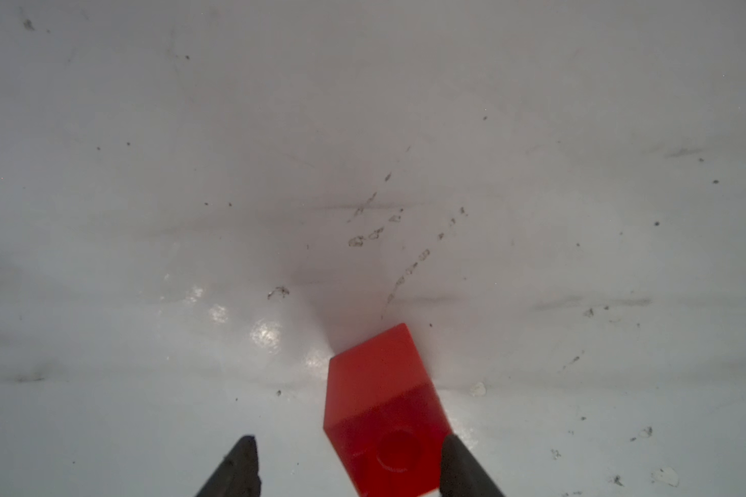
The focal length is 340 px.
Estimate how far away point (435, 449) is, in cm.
9.3
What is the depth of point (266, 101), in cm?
11.5
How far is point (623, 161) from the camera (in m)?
0.12
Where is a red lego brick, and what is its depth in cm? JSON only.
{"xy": [388, 428], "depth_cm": 9.3}
